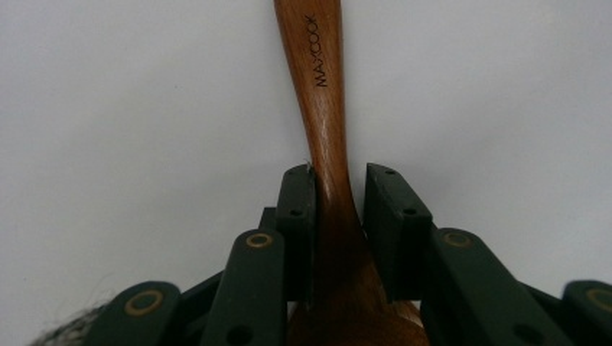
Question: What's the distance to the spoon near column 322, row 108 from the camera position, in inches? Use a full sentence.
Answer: Measured from the camera, the spoon near column 322, row 108 is 3.5 inches away.

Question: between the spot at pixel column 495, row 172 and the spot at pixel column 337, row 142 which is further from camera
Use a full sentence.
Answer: Of the spot at pixel column 495, row 172 and the spot at pixel column 337, row 142, the more remote from the camera is the spot at pixel column 495, row 172.

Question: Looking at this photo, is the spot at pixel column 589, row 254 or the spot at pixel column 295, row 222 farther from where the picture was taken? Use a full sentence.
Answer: Between the spot at pixel column 589, row 254 and the spot at pixel column 295, row 222, the greater distance from the camera belongs to the spot at pixel column 589, row 254.

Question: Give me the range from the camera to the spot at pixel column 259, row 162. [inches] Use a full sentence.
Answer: From the viewpoint of this photo, the spot at pixel column 259, row 162 is 4.4 inches away.

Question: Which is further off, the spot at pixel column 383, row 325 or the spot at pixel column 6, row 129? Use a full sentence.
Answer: Measured from the camera, the farther of the spot at pixel column 383, row 325 and the spot at pixel column 6, row 129 is the spot at pixel column 6, row 129.

